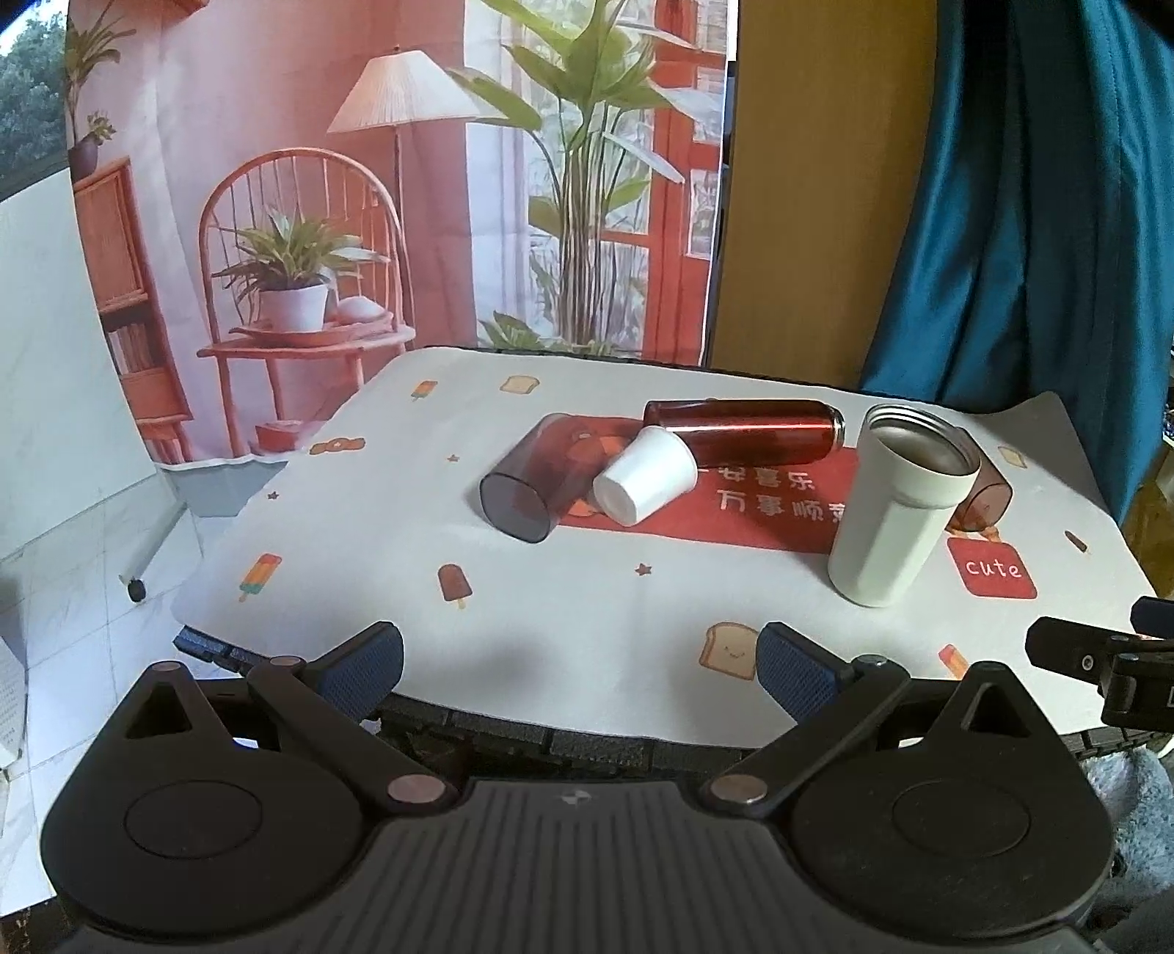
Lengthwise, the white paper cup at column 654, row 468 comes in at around 86 millimeters.
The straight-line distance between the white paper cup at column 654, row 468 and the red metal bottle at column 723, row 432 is 98 millimeters.
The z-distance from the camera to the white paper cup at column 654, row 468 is 430 millimeters.
